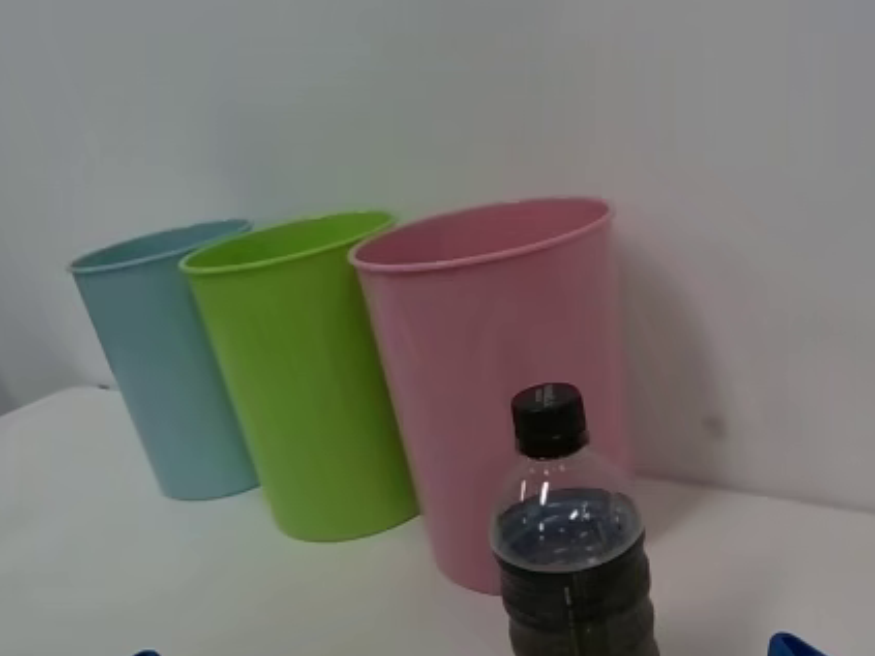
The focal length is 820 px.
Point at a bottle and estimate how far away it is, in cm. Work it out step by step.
Pixel: (578, 586)
Opposite edges: (502, 594), (648, 564)
Size in pixels = √((648 − 502)² + (594 − 564)²) = 149 px
True size ≈ 6.5 cm
Distance from the camera = focal length × true size / size in pixels = 820 × 6.5 / 149 = 35.8 cm
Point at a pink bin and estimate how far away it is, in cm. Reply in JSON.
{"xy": [493, 371], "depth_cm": 44.7}
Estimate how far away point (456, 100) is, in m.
0.578
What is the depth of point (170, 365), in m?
0.669
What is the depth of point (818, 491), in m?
0.543
